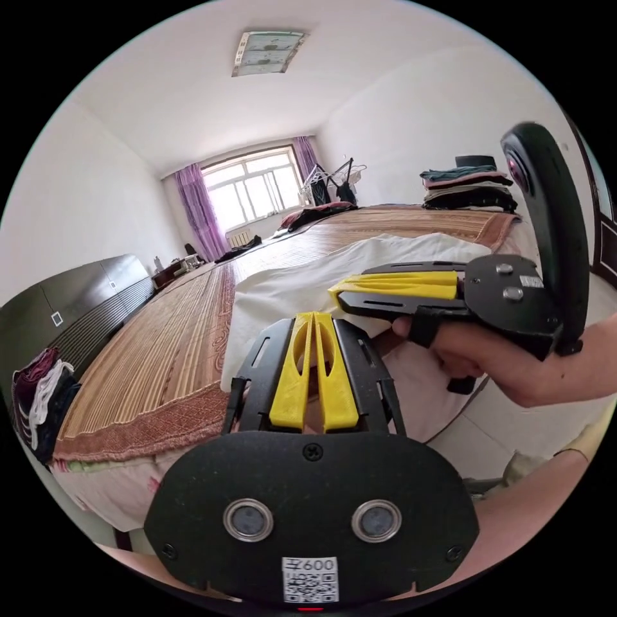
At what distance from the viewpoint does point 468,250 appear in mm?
329

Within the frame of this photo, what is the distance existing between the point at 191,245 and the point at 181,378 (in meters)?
5.70

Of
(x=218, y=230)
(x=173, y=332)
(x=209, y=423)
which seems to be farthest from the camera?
(x=218, y=230)

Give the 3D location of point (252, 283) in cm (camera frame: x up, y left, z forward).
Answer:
(9.3, 17.9, 52.1)

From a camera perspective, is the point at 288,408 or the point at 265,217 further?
the point at 265,217

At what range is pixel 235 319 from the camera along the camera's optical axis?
367 mm

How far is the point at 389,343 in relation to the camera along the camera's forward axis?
0.23 metres

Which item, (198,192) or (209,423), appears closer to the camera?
(209,423)

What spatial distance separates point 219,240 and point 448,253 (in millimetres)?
5698

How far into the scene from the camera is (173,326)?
0.57 meters

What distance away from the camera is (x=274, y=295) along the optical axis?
1.328ft

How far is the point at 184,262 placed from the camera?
2.72 m

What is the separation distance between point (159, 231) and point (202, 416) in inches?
197.10

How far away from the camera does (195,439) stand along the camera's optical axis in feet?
0.55

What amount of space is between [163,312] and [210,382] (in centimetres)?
89.8

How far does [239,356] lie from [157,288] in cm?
335.8

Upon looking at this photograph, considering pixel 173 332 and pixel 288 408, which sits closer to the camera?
pixel 288 408

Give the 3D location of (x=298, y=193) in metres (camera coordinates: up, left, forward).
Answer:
(3.961, 0.461, 5.143)

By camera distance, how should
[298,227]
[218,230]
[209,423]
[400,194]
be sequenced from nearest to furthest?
[209,423], [298,227], [400,194], [218,230]

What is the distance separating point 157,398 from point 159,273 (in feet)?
11.14

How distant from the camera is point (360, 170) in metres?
3.37

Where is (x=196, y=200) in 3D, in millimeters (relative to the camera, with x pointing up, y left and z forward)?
(3251, 3307, 3921)

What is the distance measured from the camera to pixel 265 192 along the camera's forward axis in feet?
16.02
